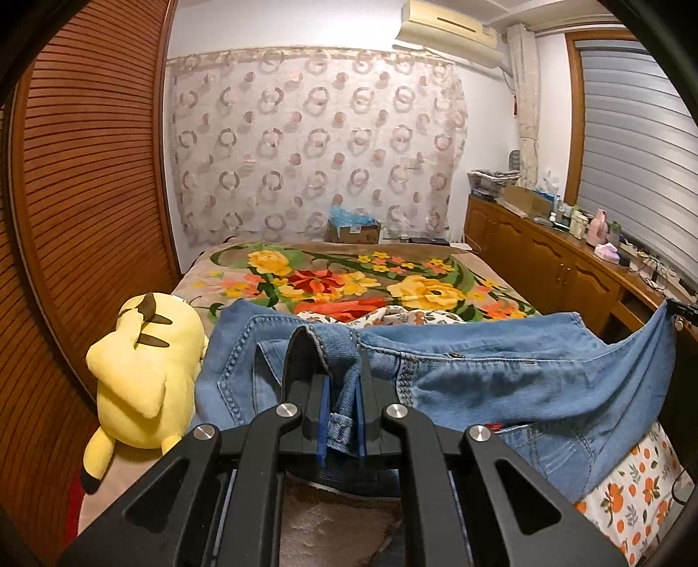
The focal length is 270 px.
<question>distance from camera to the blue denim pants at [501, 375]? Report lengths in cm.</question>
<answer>16.9</answer>
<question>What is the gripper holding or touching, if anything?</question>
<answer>Blue denim clothing</answer>
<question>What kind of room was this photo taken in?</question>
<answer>It was taken in a bedroom.</answer>
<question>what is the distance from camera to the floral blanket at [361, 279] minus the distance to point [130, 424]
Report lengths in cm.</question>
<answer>69.8</answer>
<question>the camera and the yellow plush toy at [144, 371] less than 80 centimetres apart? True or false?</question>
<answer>true</answer>
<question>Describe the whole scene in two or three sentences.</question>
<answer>A dark gripper reaches in from the bottom of the view and pinches a blue denim garment stretched out over a bed. A yellow plush toy sits to the left beside slatted reddish-brown wooden panels, and colorful floral bedding lies behind the denim. Farther back are a curtain with a ring pattern, a wall-mounted air conditioner, and a long wooden cabinet with assorted items on top beneath a window with closed blinds.</answer>
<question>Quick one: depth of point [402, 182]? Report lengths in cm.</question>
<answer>175.6</answer>
